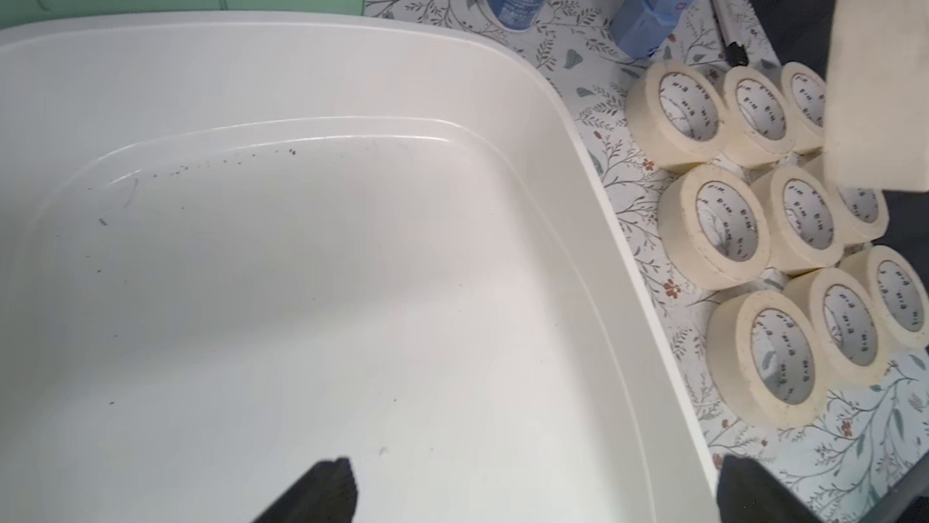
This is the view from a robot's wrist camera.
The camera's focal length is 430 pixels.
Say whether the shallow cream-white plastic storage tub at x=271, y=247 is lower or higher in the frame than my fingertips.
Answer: Higher.
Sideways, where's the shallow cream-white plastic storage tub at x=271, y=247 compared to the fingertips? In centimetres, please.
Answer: Left: 16.8 cm.
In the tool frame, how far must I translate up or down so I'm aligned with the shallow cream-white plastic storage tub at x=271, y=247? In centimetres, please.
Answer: Down: 4.6 cm.
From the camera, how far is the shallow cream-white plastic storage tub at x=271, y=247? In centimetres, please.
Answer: Around 28.3 cm.
